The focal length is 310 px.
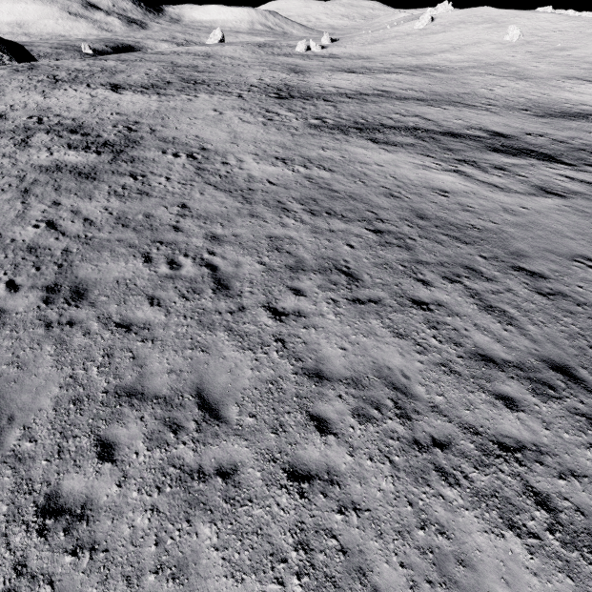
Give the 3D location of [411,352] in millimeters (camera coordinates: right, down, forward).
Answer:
(2883, 1402, 7597)

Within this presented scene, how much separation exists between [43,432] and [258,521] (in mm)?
4532

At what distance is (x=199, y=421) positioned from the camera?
6.20 metres

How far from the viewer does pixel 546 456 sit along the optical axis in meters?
5.80

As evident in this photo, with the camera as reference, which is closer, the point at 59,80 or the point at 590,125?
the point at 590,125

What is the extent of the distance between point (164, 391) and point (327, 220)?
29.2 ft

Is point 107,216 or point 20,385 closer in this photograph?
point 20,385

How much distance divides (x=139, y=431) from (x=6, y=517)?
2.11 m

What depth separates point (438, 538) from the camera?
485 cm

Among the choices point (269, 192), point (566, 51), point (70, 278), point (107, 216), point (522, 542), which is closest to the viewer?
point (522, 542)

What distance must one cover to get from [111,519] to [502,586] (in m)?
6.05

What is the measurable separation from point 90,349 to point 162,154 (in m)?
14.8

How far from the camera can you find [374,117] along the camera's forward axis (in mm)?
27075

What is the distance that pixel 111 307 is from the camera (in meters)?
8.58

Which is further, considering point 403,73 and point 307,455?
point 403,73

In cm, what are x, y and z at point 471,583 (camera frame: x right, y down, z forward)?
(256, 420, 446)

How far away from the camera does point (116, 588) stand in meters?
4.38

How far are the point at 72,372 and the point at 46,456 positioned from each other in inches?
73.3

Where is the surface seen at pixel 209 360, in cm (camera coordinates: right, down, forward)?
(-206, 154, 730)

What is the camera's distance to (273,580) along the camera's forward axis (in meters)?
4.47

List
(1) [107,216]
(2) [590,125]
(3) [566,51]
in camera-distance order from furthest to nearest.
1. (3) [566,51]
2. (2) [590,125]
3. (1) [107,216]

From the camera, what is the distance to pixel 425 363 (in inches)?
289

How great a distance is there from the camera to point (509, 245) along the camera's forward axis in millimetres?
11441
